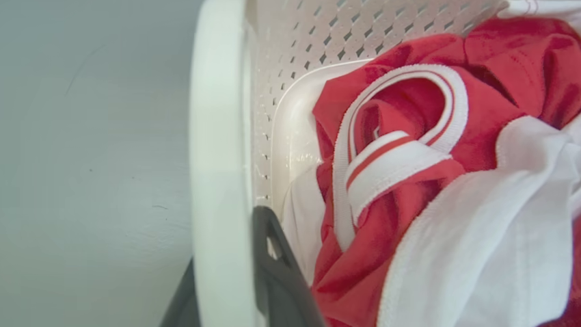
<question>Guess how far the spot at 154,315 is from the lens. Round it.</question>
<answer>0.21 m</answer>
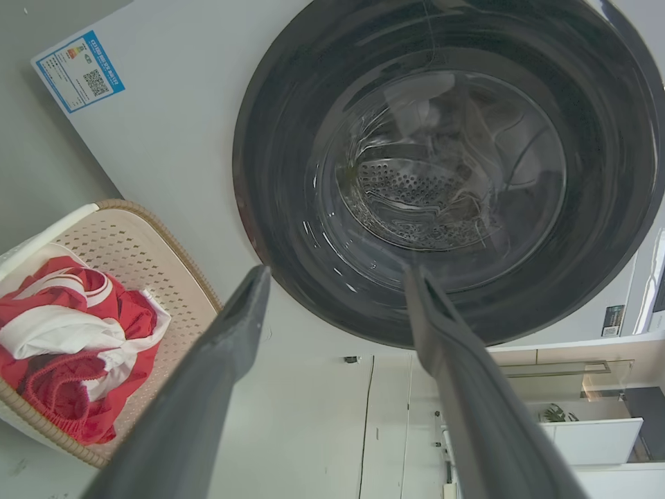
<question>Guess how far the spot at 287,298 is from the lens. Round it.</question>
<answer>0.55 m</answer>
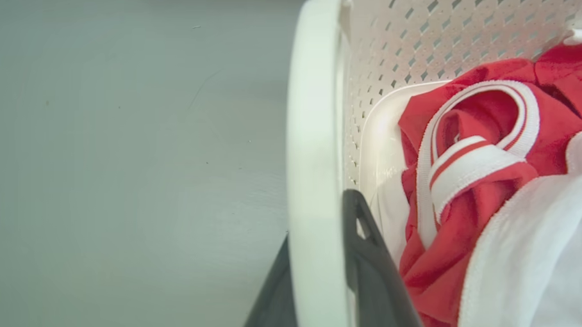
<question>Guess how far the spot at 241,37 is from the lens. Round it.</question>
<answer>0.26 m</answer>
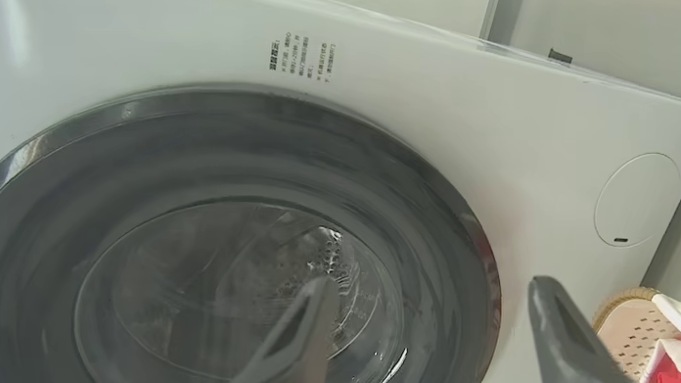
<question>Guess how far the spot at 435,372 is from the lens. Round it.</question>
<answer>0.49 m</answer>
